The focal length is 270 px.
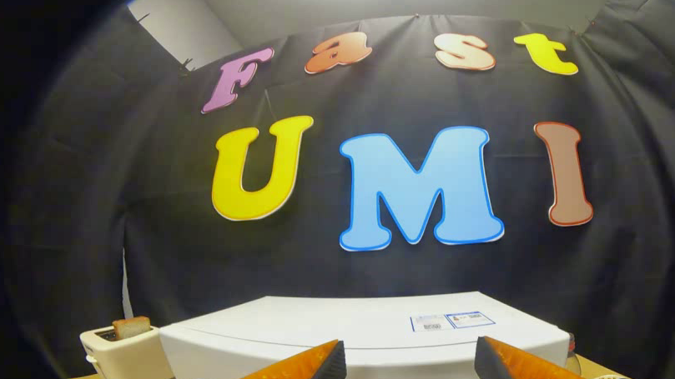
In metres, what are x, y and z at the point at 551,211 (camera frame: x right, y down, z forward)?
(0.458, 0.038, 0.462)

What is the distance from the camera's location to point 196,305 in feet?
2.04

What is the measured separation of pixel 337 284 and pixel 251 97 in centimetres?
69.4

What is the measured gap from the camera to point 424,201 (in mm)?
539

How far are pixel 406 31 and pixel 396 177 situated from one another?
0.65 meters

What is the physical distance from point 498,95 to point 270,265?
0.74 meters

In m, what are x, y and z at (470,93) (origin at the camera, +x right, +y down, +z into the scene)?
(0.315, -0.300, 0.609)

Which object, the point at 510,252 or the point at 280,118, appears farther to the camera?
the point at 280,118

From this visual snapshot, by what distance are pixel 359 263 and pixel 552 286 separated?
1.433 feet

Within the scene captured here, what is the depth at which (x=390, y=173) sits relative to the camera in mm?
579

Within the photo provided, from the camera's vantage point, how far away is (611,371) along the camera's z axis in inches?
7.68

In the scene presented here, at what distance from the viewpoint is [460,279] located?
475mm

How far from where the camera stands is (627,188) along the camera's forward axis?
40.1 cm

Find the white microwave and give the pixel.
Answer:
[372, 359]

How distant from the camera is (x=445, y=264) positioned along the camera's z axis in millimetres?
491

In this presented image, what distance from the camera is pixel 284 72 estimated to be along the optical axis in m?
0.82

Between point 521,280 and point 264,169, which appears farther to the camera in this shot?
point 264,169

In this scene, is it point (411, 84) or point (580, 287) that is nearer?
point (580, 287)
